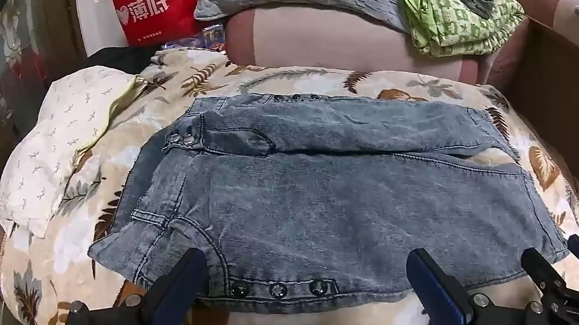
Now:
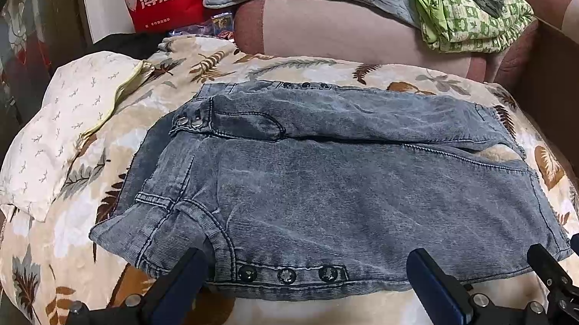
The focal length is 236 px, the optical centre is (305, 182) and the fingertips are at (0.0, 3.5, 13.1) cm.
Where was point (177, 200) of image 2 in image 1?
[171, 217]
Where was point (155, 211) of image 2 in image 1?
[150, 229]
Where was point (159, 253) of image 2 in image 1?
[155, 270]
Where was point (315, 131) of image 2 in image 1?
[305, 144]
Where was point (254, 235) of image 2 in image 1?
[246, 251]
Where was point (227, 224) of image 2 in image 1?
[219, 241]
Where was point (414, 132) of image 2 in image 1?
[404, 142]
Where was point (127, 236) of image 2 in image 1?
[124, 254]
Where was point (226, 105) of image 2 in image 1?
[217, 121]
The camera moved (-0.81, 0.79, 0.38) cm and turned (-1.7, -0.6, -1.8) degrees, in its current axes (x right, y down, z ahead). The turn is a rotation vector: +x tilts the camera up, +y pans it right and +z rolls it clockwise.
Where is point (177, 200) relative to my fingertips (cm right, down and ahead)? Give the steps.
In image 1: (171, 217)
Lens distortion: too large to triangulate
Depth by eye ≈ 20.1 cm
Right of the camera ≈ -12.1 cm
Down from the camera ≈ 1.7 cm
Offset = (right, down, depth) - fingertips = (-12.1, 1.7, 20.1) - (0.0, 3.5, 13.1) = (-12.1, -1.8, 7.0) cm
Between the fingers? no
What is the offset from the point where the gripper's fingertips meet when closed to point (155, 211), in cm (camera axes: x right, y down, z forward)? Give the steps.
In image 1: (150, 229)
Lens distortion: too large to triangulate
Depth by eye ≈ 19.2 cm
Right of the camera ≈ -14.4 cm
Down from the camera ≈ 2.8 cm
Offset = (right, down, depth) - fingertips = (-14.4, 2.8, 19.2) - (0.0, 3.5, 13.1) = (-14.4, -0.7, 6.1) cm
Between the fingers? no
